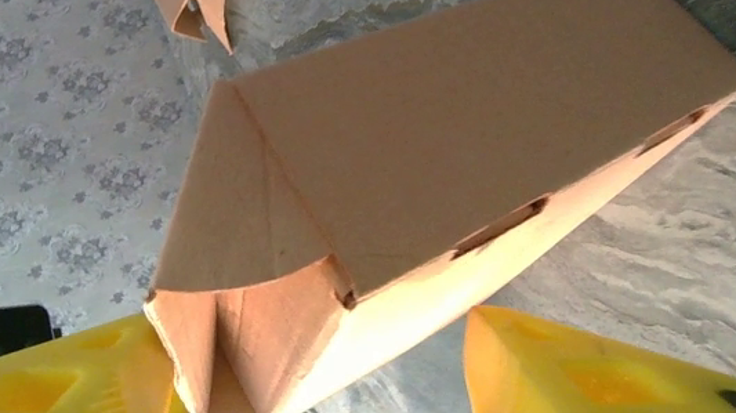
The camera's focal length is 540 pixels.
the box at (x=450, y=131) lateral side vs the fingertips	Right
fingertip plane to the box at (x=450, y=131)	11 mm
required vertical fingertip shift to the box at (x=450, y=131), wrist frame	Up 34 mm
